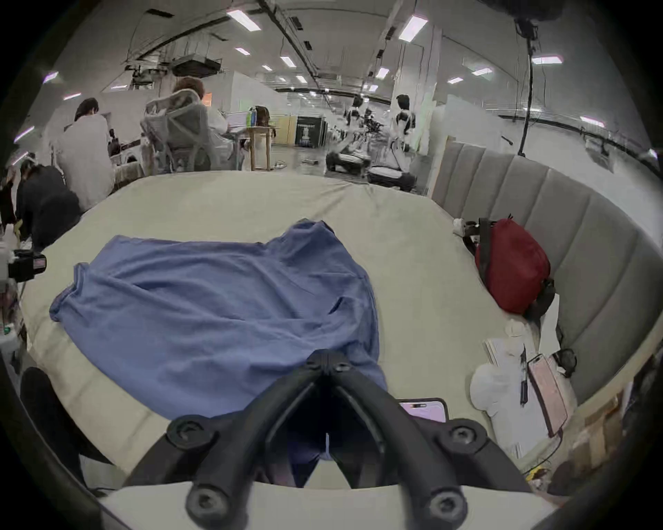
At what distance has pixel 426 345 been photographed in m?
0.249

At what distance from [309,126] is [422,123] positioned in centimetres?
456.1

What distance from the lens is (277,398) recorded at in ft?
0.205

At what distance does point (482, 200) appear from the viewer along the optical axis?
56.3cm

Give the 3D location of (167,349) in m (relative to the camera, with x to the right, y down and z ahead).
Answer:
(-0.206, 0.106, 0.176)

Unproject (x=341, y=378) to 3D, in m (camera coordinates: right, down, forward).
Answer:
(0.004, 0.050, 0.078)

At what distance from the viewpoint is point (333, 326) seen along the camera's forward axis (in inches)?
8.89

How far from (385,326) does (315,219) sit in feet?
1.155

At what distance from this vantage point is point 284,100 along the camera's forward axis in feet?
16.943

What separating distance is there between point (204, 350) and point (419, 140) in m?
3.800

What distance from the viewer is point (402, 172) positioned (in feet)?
8.619

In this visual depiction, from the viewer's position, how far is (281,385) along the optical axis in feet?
0.233

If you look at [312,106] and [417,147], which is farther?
[312,106]

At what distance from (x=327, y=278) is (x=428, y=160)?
3341 mm

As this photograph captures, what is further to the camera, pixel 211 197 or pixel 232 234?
pixel 211 197

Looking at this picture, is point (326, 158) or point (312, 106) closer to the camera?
point (326, 158)

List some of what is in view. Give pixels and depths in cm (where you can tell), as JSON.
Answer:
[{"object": "phone", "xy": [424, 410], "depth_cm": 16.6}, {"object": "red bag", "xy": [514, 268]}, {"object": "shirt", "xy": [214, 316], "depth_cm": 23.1}]

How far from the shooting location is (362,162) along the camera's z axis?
3378 millimetres
